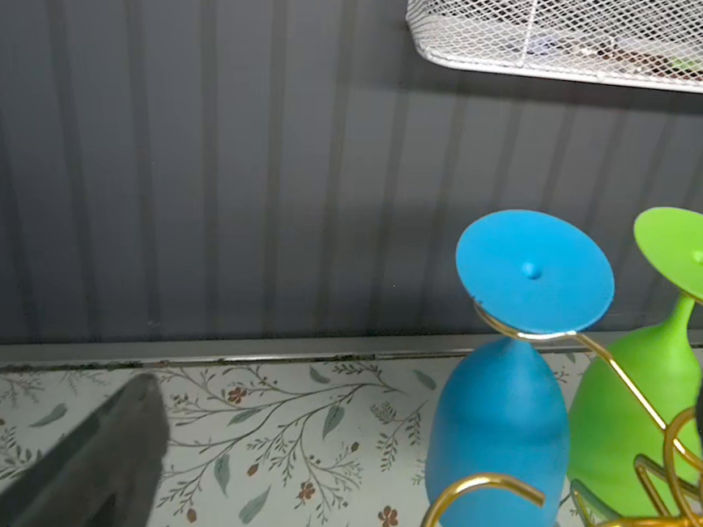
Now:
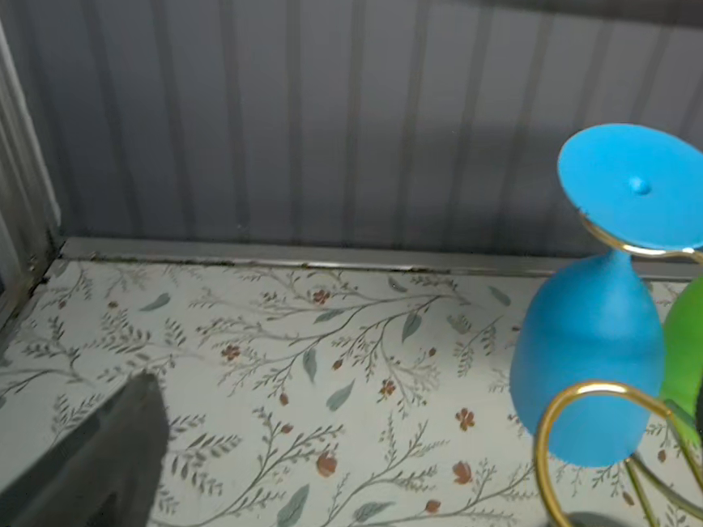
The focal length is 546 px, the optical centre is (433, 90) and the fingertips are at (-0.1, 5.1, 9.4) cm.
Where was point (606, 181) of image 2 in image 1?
[500, 268]
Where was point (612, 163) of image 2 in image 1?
[506, 250]
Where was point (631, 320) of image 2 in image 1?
[533, 402]
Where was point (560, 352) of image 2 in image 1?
[468, 441]
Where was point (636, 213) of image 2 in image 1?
[527, 299]
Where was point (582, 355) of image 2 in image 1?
[489, 442]
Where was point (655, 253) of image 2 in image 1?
[544, 337]
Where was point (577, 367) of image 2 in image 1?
[483, 455]
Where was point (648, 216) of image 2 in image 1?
[537, 302]
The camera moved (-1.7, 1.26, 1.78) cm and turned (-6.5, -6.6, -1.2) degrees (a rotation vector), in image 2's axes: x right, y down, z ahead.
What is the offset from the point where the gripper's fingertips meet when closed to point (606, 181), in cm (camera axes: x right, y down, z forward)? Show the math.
Same point in image 1: (500, 268)
Lens distortion: small
Without the rotation = (500, 268) rotated by (6.5, 6.6, 1.2) degrees = (559, 206)
Disparity in x = 559 − 606 = -47 px
Pixels from centre = 559 − 433 = 126 px
Depth = (focal length × move right − pixels from centre × move ahead) / disparity = (546 × (-1.7) − 126 × 1.78) / (-47) = (-928.2 − 224.28) / (-47) = -1152.48 / (-47) = 24.5 cm
Right of the camera ≈ 7.8 cm
Down from the camera ≈ 3.8 cm
Offset = (right, down, depth) − fingertips = (7.8, 3.8, 24.5) − (-0.1, 5.1, 9.4) = (7.9, -1.3, 15.1) cm
If I closed now, would that point be between the fingertips? no
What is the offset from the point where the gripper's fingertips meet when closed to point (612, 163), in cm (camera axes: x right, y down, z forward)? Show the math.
Same point in image 1: (506, 250)
Lens distortion: small
Without the rotation = (506, 250) rotated by (6.5, 6.6, 1.2) degrees = (566, 189)
Disparity in x = 566 − 612 = -46 px
Pixels from centre = 566 − 433 = 133 px
Depth = (focal length × move right − pixels from centre × move ahead) / disparity = (546 × (-1.7) − 133 × 1.78) / (-46) = (-928.2 − 236.74) / (-46) = -1164.94 / (-46) = 25.3 cm
Right of the camera ≈ 8.3 cm
Down from the camera ≈ 3.2 cm
Offset = (right, down, depth) − fingertips = (8.3, 3.2, 25.3) − (-0.1, 5.1, 9.4) = (8.4, -1.9, 15.9) cm
If I closed now, would that point be between the fingertips? no
